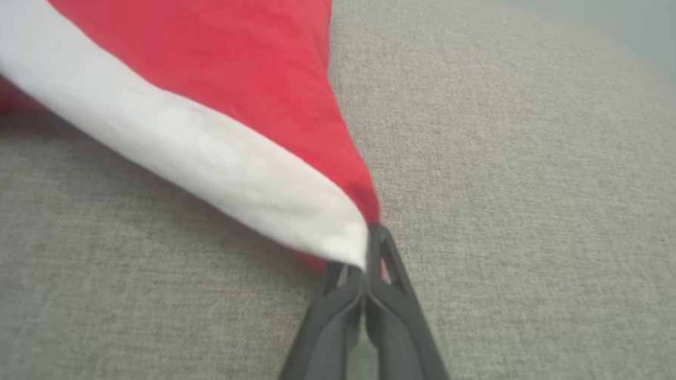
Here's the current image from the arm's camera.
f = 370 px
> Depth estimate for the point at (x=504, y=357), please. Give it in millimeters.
About 103 millimeters
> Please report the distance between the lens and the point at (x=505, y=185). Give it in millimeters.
About 151 millimeters
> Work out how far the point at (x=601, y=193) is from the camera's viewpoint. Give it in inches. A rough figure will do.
About 6 inches
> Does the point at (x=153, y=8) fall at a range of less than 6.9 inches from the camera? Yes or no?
Yes
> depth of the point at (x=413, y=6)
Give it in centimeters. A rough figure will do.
About 27 centimeters
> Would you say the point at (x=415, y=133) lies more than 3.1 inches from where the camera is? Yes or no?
Yes
